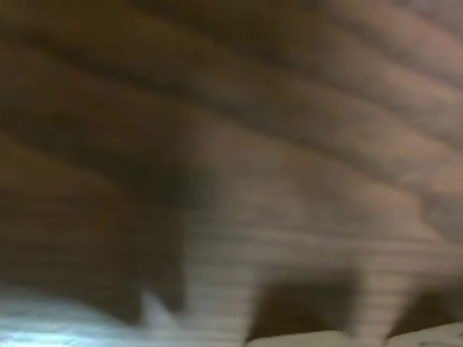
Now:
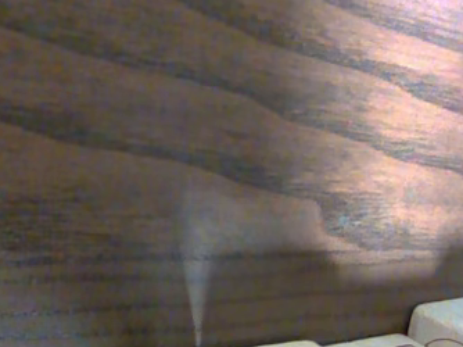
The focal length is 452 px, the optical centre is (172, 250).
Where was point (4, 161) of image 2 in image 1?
[197, 140]
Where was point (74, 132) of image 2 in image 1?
[249, 123]
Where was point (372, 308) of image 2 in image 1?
[450, 295]
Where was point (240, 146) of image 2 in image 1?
[366, 146]
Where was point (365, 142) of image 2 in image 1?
[462, 152]
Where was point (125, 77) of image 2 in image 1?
[291, 84]
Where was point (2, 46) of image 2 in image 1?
[211, 54]
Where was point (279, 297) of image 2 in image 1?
[378, 274]
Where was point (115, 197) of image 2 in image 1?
[269, 177]
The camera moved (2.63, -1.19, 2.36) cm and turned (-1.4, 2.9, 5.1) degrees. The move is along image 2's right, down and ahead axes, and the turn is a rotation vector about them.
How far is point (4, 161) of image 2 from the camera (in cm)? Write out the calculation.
Same point in image 1: (197, 140)
Lens distortion: small
With the camera's turn undone = (197, 140) rotated by (1.4, -2.9, -5.1) degrees = (164, 128)
Disparity in x = 164 - 4 = 160 px
Pixels from centre = 164 - 172 = -8 px
Depth = (focal length * move right - pixels from centre * move ahead) / disparity = (452 * 2.63 - (-8) * 2.36) / 160 = (1188.76 - (-18.88)) / 160 = 1207.64 / 160 = 7.5 cm
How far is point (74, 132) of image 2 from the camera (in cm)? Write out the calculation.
Same point in image 1: (249, 123)
Lens distortion: small
With the camera's turn undone = (249, 123) rotated by (1.4, -2.9, -5.1) degrees = (214, 107)
Disparity in x = 214 - 74 = 140 px
Pixels from centre = 214 - 172 = 42 px
Depth = (focal length * move right - pixels from centre * move ahead) / disparity = (452 * 2.63 - 42 * 2.36) / 140 = (1188.76 - 99.12) / 140 = 1089.64 / 140 = 7.8 cm
